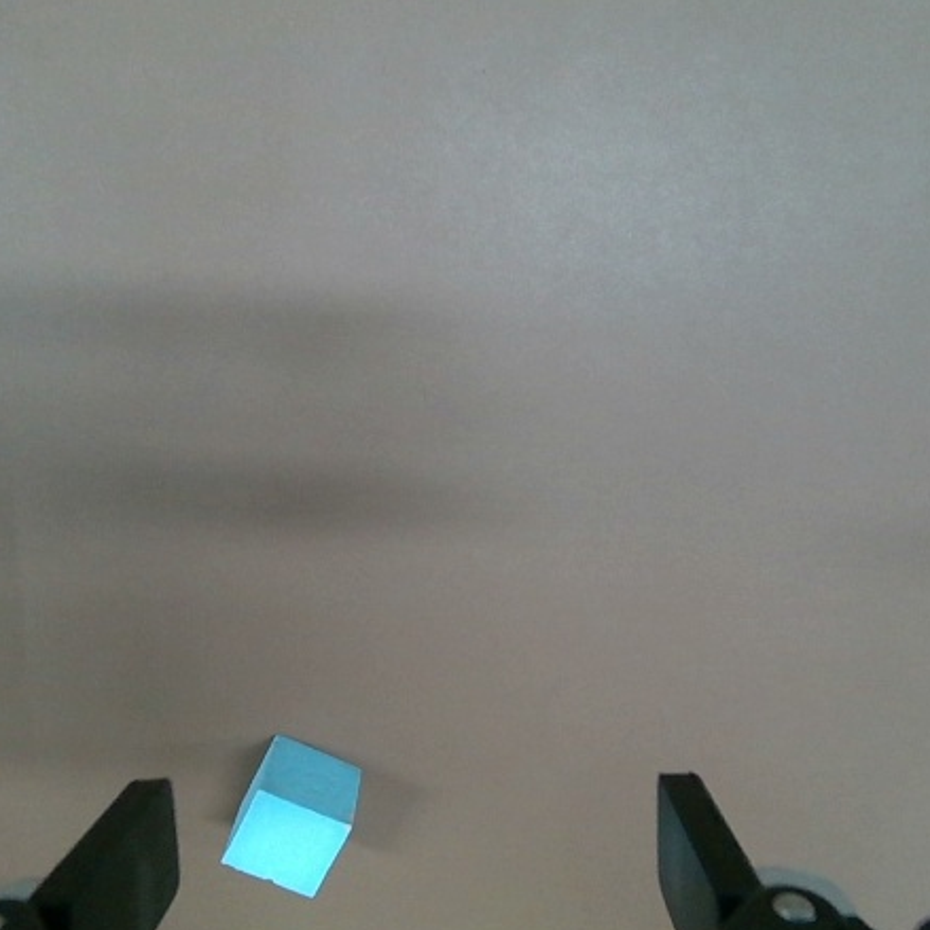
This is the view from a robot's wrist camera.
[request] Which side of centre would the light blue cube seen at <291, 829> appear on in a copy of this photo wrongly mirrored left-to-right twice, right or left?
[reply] left
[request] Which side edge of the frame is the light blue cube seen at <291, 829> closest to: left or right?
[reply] left
